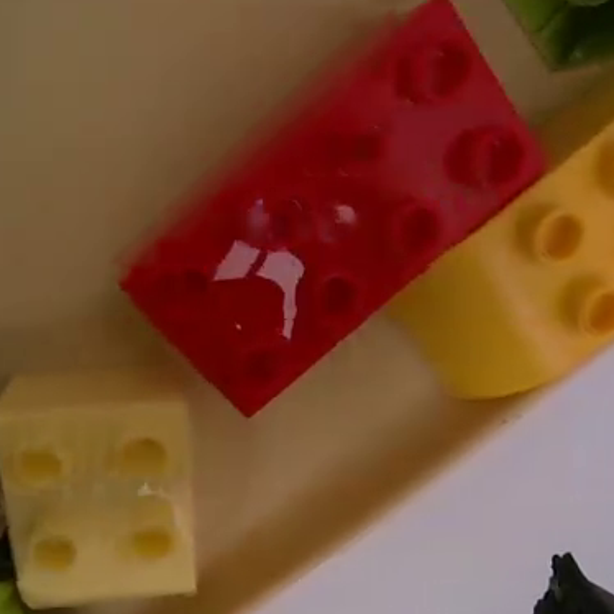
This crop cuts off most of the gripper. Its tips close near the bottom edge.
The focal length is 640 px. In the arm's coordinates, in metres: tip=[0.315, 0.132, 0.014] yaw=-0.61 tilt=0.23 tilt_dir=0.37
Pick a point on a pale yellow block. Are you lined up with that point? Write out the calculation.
Pale yellow block: at (96, 490)
Where the gripper would land: (201, 488)
Error right in the image ~ -0.020 m
Error up in the image ~ 0.011 m
Image right, in the arm's axes = (cos(yaw), sin(yaw)) = (cos(-0.61), sin(-0.61)) = (0.820, -0.573)
Image up, in the arm's axes = (-sin(yaw), cos(yaw)) = (0.573, 0.820)
Move = error right * image right + error up * image up = -0.020 * (0.820, -0.573) + 0.011 * (0.573, 0.820) = (-0.010, 0.020) m
Goal = tip + move = (0.315, 0.132) + (-0.010, 0.020) = (0.305, 0.152) m
Distance to move = sqrt((-0.010)**2 + 0.020**2) = 0.022 m
Lined up (within 0.02 m)? 0.022 >= 0.02, so no
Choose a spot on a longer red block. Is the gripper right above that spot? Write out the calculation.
Longer red block: at (334, 207)
Where the gripper would land: (201, 488)
Error right in the image ~ 0.020 m
Error up in the image ~ 0.058 m
Image right, in the arm's axes = (cos(yaw), sin(yaw)) = (cos(-0.61), sin(-0.61)) = (0.820, -0.573)
Image up, in the arm's axes = (-sin(yaw), cos(yaw)) = (0.573, 0.820)
Move = error right * image right + error up * image up = 0.020 * (0.820, -0.573) + 0.058 * (0.573, 0.820) = (0.050, 0.036) m
Goal = tip + move = (0.315, 0.132) + (0.050, 0.036) = (0.365, 0.168) m
Distance to move = sqrt(0.050**2 + 0.036**2) = 0.062 m
Lined up (within 0.02 m)? 0.062 >= 0.02, so no
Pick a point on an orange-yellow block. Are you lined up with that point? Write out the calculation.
Orange-yellow block: at (580, 242)
Where the gripper would land: (201, 488)
Error right in the image ~ 0.060 m
Error up in the image ~ 0.052 m
Image right, in the arm's axes = (cos(yaw), sin(yaw)) = (cos(-0.61), sin(-0.61)) = (0.820, -0.573)
Image up, in the arm's axes = (-sin(yaw), cos(yaw)) = (0.573, 0.820)
Move = error right * image right + error up * image up = 0.060 * (0.820, -0.573) + 0.052 * (0.573, 0.820) = (0.079, 0.008) m
Goal = tip + move = (0.315, 0.132) + (0.079, 0.008) = (0.394, 0.140) m
Distance to move = sqrt(0.079**2 + 0.008**2) = 0.079 m
Lined up (within 0.02 m)? 0.079 >= 0.02, so no
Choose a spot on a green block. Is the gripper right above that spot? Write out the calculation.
Green block: at (603, 12)
Where the gripper would land: (201, 488)
Error right in the image ~ 0.065 m
Error up in the image ~ 0.088 m
Image right, in the arm's axes = (cos(yaw), sin(yaw)) = (cos(-0.61), sin(-0.61)) = (0.820, -0.573)
Image up, in the arm's axes = (-sin(yaw), cos(yaw)) = (0.573, 0.820)
Move = error right * image right + error up * image up = 0.065 * (0.820, -0.573) + 0.088 * (0.573, 0.820) = (0.104, 0.035) m
Goal = tip + move = (0.315, 0.132) + (0.104, 0.035) = (0.419, 0.167) m
Distance to move = sqrt(0.104**2 + 0.035**2) = 0.110 m
Lined up (within 0.02 m)? 0.110 >= 0.02, so no
